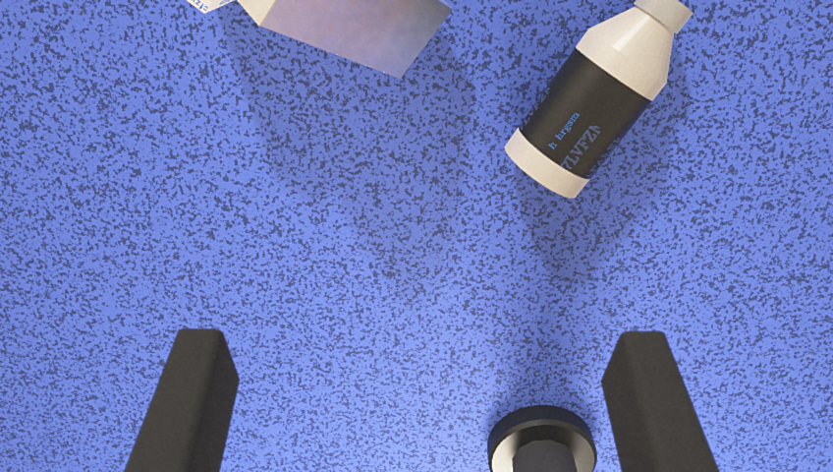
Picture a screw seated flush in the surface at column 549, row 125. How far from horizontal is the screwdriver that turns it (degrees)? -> roughly 45°
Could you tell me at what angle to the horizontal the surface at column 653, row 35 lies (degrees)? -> roughly 31°
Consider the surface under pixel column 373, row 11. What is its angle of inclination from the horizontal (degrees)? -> roughly 51°
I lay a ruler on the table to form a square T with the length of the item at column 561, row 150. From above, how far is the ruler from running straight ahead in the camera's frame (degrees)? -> roughly 58°
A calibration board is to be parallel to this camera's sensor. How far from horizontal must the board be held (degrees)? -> roughly 27°
